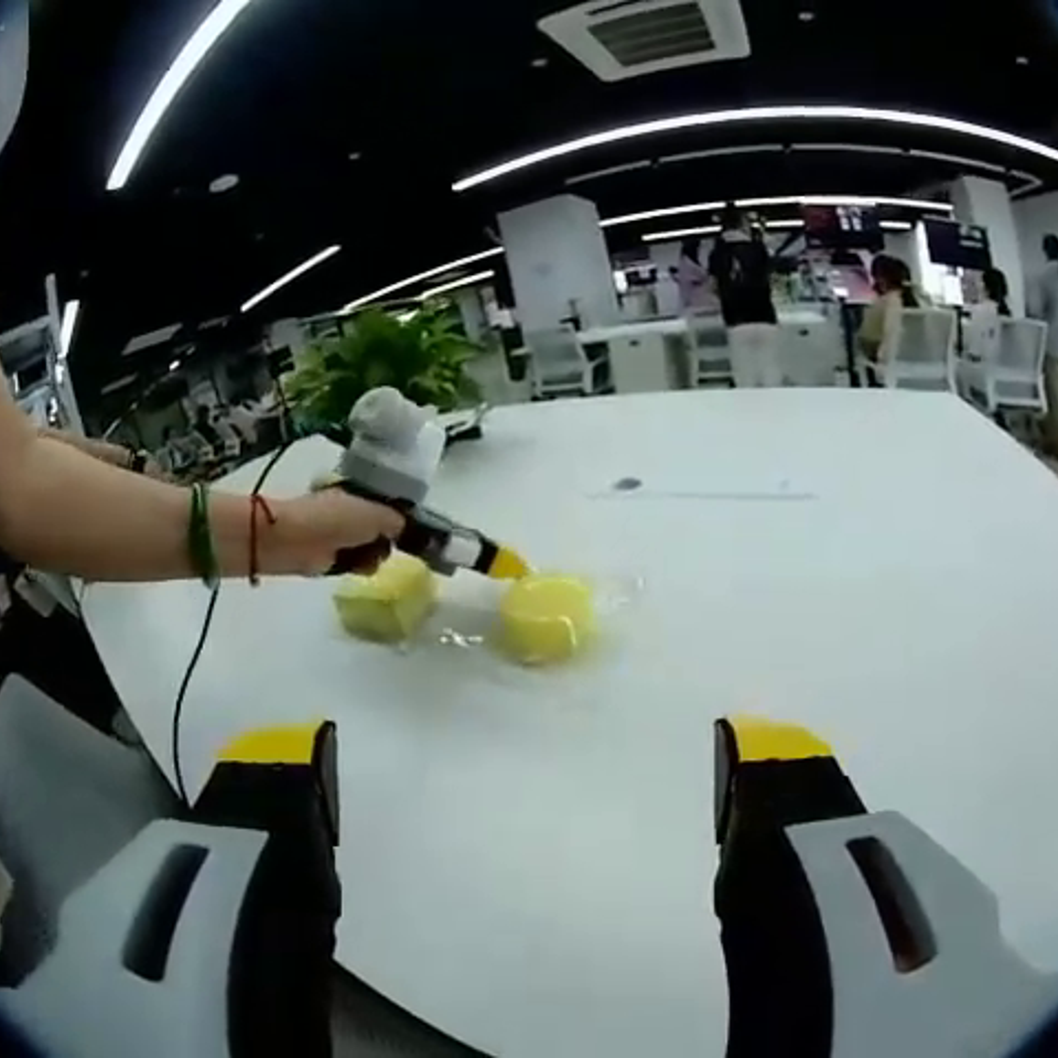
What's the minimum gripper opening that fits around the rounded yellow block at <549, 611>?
7.1 centimeters wide.
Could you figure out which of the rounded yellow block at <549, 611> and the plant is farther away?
The plant lies farther out.
